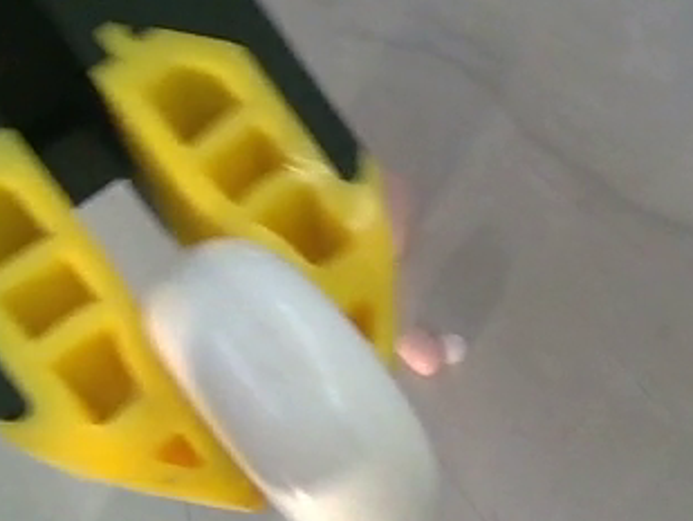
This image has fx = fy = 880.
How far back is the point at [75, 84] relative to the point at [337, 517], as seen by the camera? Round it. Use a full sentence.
The front-to-back separation from the point at [337, 517] back to the point at [75, 84] is 5 cm.

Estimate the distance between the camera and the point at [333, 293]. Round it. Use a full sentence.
The point at [333, 293] appears at a camera distance of 13 cm.

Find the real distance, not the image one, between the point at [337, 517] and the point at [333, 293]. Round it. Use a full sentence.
The direct distance between the point at [337, 517] and the point at [333, 293] works out to 3 cm.

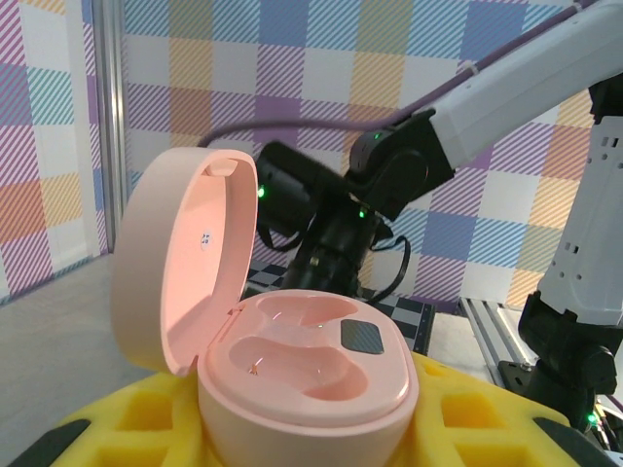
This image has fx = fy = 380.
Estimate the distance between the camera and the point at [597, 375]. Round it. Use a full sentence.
The point at [597, 375] appears at a camera distance of 37 cm.

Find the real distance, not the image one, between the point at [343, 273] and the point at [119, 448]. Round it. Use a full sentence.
The direct distance between the point at [343, 273] and the point at [119, 448] works out to 25 cm.

